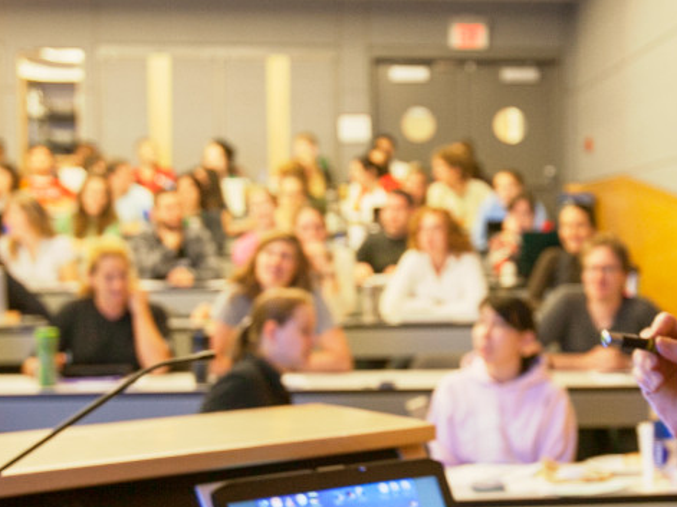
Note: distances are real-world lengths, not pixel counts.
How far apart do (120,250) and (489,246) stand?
4.25 m

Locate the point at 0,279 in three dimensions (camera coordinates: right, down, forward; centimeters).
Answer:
(-182, 14, 647)

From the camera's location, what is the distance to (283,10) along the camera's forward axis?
1182 centimetres

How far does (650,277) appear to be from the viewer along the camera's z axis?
8.57 m

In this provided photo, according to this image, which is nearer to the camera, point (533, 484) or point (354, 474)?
point (354, 474)

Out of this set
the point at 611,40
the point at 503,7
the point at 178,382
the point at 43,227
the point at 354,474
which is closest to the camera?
the point at 354,474

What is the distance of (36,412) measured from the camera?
4.98 meters

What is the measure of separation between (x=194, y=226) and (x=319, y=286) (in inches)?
108

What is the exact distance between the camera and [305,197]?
29.0 ft

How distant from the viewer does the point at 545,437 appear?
4104 millimetres

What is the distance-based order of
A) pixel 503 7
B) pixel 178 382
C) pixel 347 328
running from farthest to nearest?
1. pixel 503 7
2. pixel 347 328
3. pixel 178 382

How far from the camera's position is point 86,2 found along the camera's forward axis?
11.9 m

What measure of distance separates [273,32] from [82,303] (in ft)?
20.7

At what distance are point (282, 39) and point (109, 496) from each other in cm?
1055

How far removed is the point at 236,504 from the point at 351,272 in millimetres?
6042

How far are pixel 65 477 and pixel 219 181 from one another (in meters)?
9.01

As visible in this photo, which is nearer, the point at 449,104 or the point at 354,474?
the point at 354,474

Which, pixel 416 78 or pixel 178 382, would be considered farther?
pixel 416 78

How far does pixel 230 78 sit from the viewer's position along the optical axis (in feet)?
39.0

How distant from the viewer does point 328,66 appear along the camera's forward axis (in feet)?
39.0

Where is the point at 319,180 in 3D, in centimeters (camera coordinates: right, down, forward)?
(-16, -66, 1048)

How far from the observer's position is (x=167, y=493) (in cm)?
163

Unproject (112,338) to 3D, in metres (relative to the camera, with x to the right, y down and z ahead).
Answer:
(-1.13, 0.43, 5.97)
